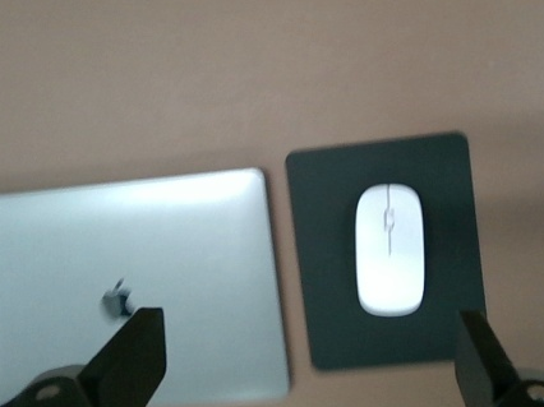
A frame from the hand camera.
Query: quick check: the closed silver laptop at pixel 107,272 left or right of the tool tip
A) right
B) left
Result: B
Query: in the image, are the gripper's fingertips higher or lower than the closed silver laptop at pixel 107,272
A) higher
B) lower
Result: B
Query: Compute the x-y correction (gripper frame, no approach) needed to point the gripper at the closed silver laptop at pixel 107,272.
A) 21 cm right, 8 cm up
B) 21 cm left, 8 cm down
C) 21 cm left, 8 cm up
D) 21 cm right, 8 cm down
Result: B
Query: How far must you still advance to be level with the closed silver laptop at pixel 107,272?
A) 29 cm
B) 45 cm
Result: A
